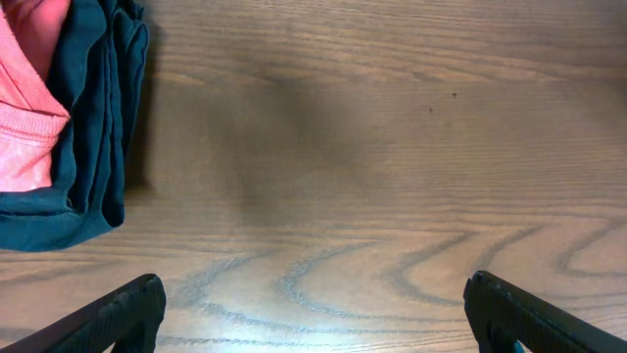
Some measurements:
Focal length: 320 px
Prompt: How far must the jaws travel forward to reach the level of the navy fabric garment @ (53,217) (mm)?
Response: Approximately 112mm.

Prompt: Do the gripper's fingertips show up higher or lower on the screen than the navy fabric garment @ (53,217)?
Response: In the photo, the gripper's fingertips appear lower than the navy fabric garment @ (53,217).

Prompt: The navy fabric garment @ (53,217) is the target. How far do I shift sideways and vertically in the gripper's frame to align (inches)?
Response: You'd move 7.1in left and 1.9in down.

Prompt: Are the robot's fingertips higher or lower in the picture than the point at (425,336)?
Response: The robot's fingertips are higher in the picture.

